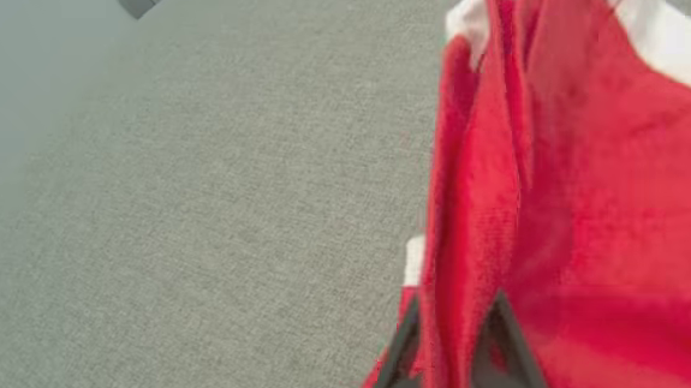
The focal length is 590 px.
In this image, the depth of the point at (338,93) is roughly 31.0 centimetres.
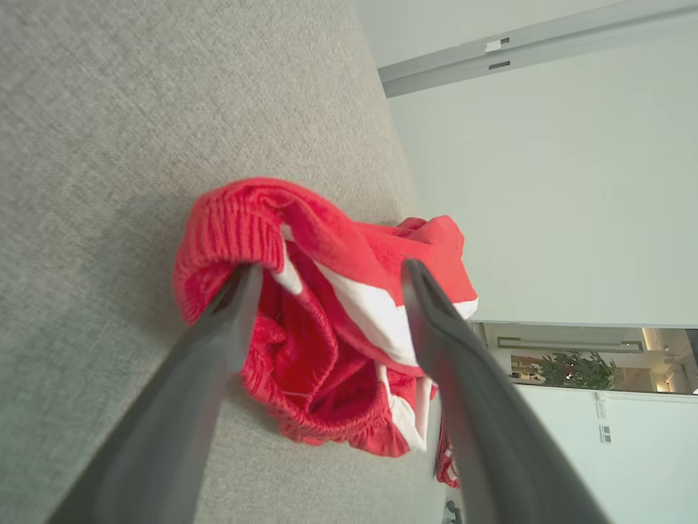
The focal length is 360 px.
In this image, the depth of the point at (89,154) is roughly 9.0 centimetres.
